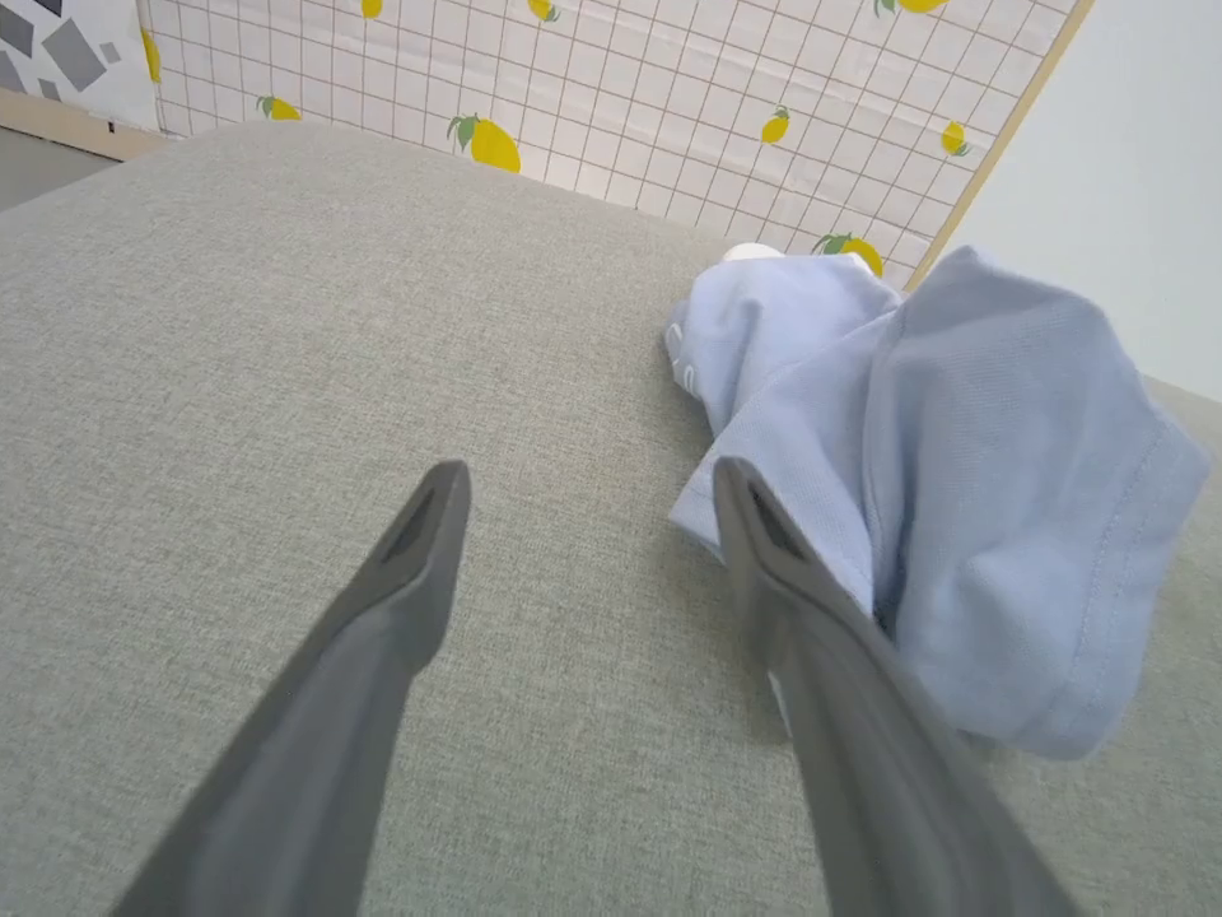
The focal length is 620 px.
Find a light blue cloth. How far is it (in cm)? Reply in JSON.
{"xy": [945, 422], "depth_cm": 16.8}
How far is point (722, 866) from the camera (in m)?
0.159
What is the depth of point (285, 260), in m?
0.294
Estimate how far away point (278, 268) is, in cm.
28.8
